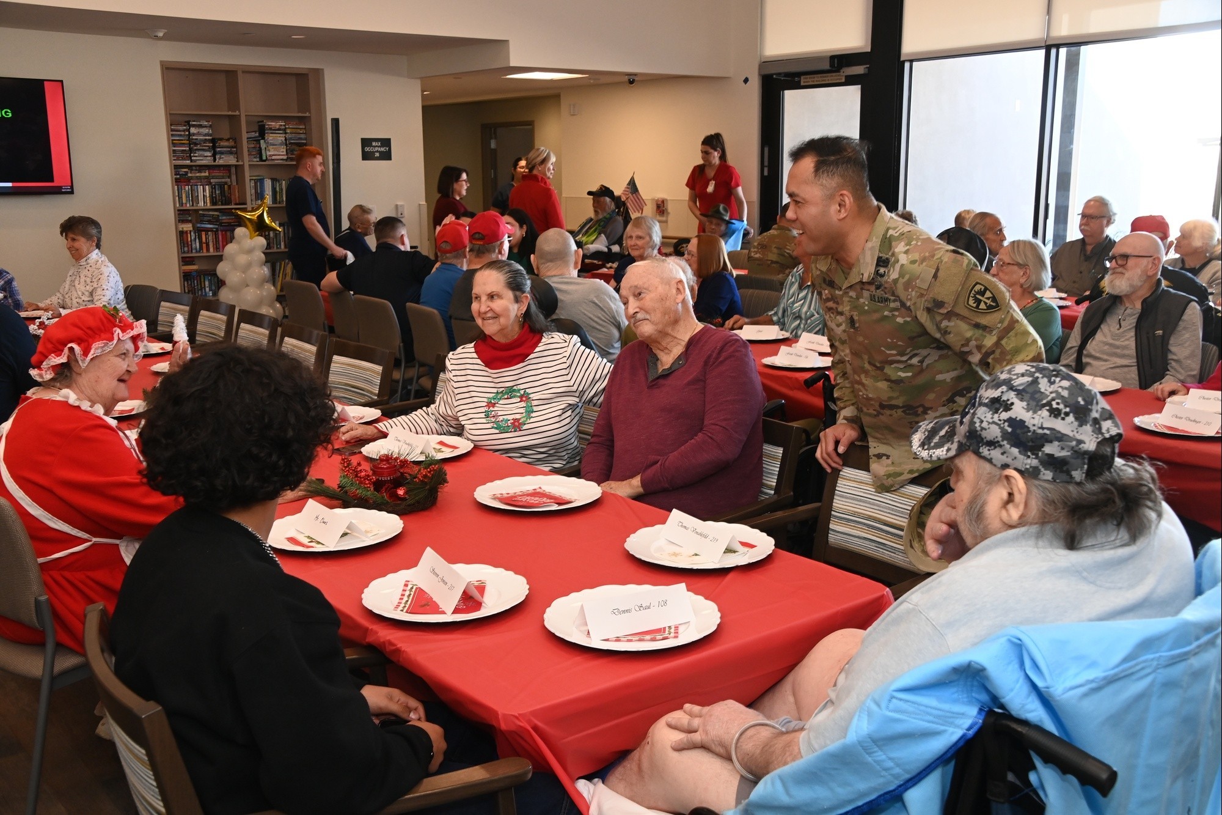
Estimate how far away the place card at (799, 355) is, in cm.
452.0
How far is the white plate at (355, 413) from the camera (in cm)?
358.4
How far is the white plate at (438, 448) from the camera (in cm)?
313.1
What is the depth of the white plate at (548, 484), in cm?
276.8
